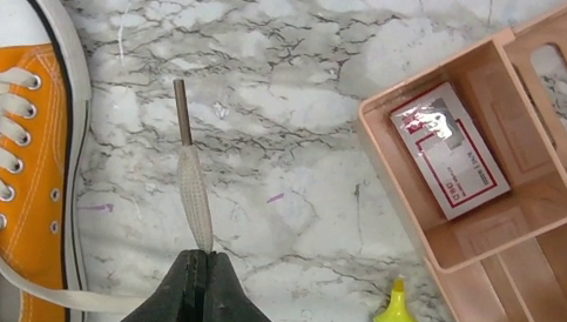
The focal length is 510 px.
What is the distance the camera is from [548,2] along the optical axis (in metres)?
0.308

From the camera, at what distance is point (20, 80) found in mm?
285

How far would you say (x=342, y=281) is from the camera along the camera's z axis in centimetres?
32.2

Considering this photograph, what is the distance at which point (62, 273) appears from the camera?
30.4cm

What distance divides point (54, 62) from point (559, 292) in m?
0.320

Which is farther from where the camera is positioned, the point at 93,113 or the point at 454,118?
the point at 93,113

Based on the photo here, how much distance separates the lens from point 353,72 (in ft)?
1.046

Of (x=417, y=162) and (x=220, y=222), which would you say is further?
(x=220, y=222)

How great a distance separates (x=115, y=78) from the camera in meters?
0.332

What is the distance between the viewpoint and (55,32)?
0.298m

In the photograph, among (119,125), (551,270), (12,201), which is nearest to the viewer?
(12,201)

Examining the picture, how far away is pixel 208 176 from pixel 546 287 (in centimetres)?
20.8

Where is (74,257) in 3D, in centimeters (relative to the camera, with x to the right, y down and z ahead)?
(-13.9, 6.4, 32.2)

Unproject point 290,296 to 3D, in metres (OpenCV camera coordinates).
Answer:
(0.004, 0.087, 0.325)

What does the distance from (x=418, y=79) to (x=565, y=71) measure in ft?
0.406

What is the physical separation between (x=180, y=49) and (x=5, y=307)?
19.7cm

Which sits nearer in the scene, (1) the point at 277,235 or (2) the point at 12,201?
(2) the point at 12,201

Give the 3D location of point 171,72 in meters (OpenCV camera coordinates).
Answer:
(-0.073, -0.057, 0.329)

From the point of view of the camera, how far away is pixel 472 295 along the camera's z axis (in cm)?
30.3

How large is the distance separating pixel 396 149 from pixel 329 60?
0.068 metres

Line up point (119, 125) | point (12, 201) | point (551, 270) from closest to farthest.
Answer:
point (12, 201) < point (551, 270) < point (119, 125)

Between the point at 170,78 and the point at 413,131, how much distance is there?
153 mm

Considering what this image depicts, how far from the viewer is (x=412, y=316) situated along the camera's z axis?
309mm
